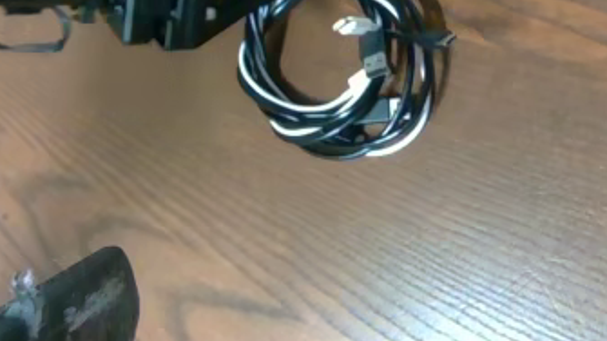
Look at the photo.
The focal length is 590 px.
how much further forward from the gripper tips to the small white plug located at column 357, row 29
25 cm.
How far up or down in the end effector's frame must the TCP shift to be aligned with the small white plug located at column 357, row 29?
Down: 4 cm.
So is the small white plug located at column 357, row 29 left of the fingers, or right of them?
Left.
